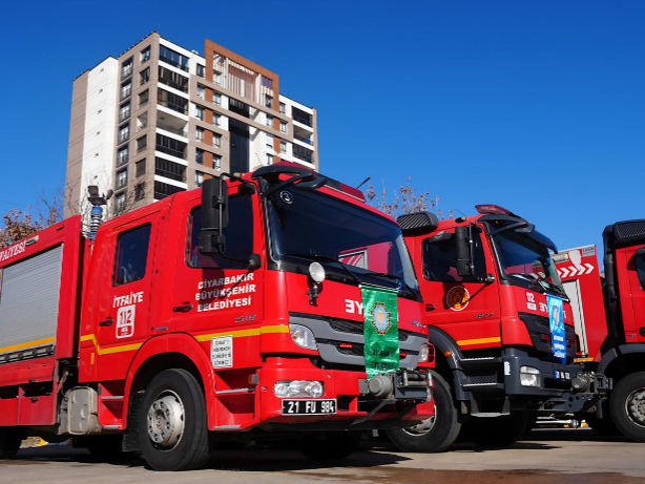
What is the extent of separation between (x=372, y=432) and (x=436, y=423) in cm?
191

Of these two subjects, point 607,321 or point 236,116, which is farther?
point 236,116

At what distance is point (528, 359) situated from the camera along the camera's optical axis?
7845 millimetres

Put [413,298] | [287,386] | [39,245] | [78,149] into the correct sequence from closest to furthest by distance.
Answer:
[287,386], [413,298], [39,245], [78,149]

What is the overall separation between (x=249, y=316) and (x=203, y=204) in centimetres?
105

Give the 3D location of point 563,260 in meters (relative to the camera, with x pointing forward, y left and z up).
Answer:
(10.53, -3.69, -0.29)

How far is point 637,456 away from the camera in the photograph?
7.36m

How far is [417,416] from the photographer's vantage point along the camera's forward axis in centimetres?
663

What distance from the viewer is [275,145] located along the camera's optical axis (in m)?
67.3

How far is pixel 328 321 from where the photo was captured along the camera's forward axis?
229 inches

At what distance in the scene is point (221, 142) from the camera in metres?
61.3

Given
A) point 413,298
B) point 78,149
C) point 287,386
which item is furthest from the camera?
point 78,149

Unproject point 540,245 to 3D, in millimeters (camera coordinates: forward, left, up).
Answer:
(9116, -2891, -42)

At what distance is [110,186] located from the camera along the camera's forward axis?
2201 inches

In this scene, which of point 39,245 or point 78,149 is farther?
point 78,149

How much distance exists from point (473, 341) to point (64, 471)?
4.65 meters

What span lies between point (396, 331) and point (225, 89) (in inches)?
2302

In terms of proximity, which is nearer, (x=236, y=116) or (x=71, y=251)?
(x=71, y=251)

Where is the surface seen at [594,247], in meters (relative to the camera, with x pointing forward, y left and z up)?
(10.29, -4.06, -0.08)

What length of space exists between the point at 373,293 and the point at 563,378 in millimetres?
3464

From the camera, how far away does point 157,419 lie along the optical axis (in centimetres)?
626

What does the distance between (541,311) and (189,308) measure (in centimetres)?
440

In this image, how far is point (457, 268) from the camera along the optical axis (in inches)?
314
